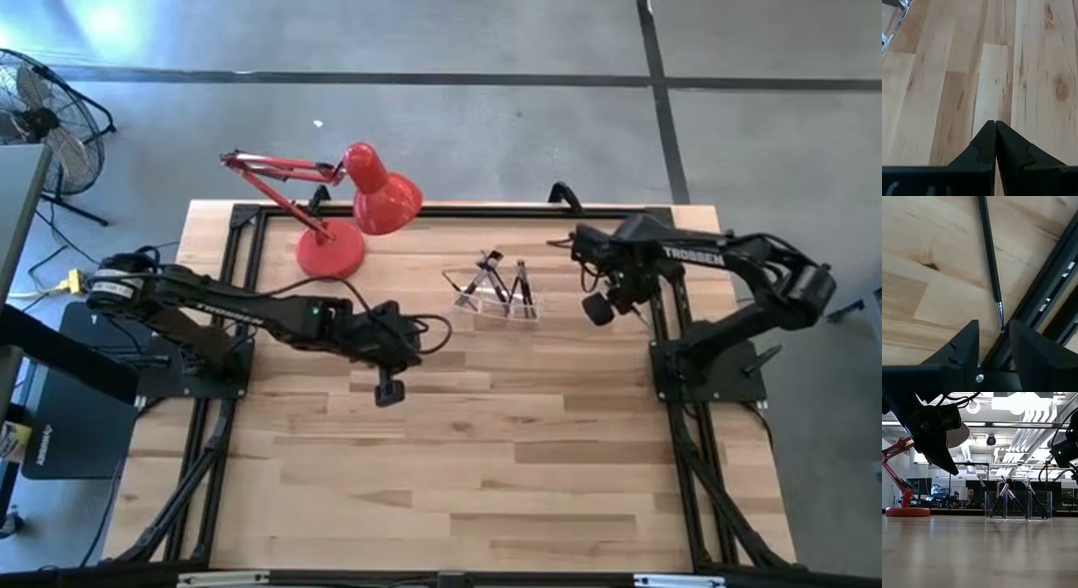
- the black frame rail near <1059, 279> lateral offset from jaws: right by 0.060 m
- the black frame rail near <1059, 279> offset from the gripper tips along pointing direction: 0.057 m
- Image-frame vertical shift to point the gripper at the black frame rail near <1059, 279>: up
